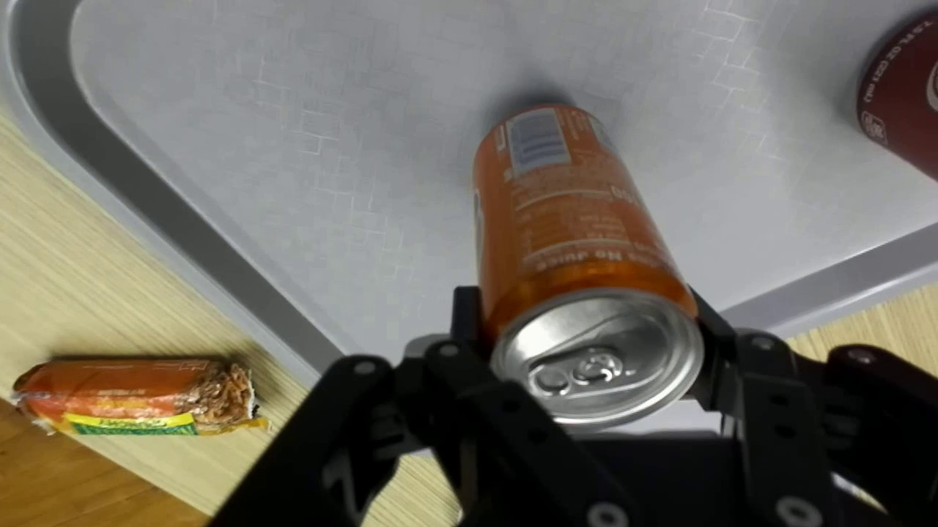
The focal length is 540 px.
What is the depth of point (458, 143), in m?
0.225
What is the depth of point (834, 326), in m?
0.289
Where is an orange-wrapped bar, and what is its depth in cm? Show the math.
Location: (139, 397)
Edge pixels: (13, 396), (255, 395)
Apparent span = √((255 - 13)² + (396 - 395)²) = 242 px
Real span ≈ 12.3 cm
Depth = focal length × real span / apparent span = 540 × 12.3 / 242 = 27.4 cm
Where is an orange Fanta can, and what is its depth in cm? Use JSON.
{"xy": [571, 197], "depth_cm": 14.1}
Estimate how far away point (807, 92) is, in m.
0.215
